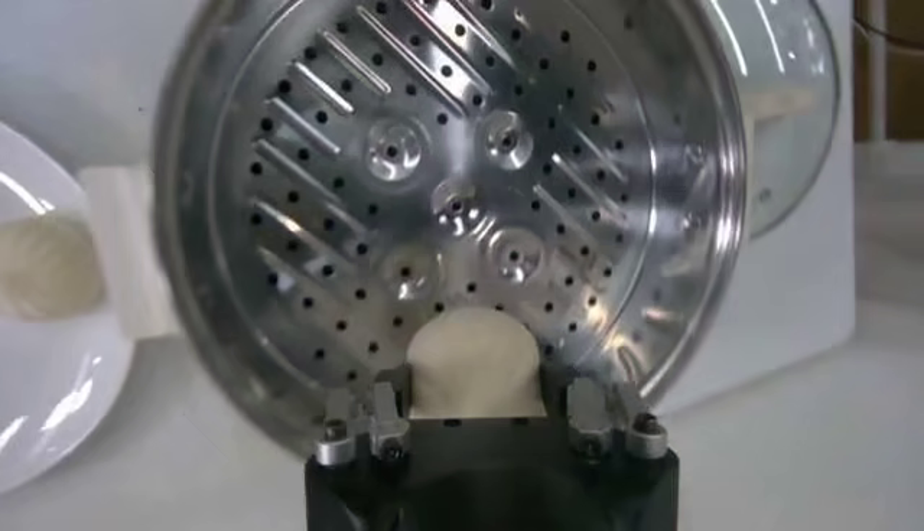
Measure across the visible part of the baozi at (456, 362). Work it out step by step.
True size ≈ 6.2 cm
Endpoints: (410, 364), (539, 361)
Size in the image = sqrt((539 - 410)^2 + (364 - 361)^2) = 129 px
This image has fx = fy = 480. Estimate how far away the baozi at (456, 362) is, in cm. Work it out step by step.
Distance = focal length * true size / size in the image = 480 * 6.2 / 129 = 23.1 cm
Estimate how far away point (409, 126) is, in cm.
28.3
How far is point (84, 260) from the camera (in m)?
0.368
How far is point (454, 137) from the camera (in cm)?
29.0
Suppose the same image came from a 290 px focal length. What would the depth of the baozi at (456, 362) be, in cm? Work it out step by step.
Distance = focal length * true size / size in the image = 290 * 6.2 / 129 = 13.9 cm
